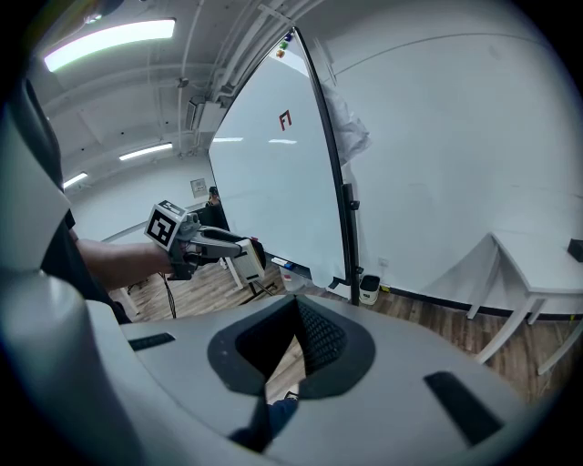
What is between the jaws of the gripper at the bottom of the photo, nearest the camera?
Nothing that can be seen

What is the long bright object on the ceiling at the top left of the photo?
A ceiling light

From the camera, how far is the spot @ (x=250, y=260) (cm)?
29.7

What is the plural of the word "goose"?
The plural of "goose" is "geese".

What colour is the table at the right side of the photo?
White

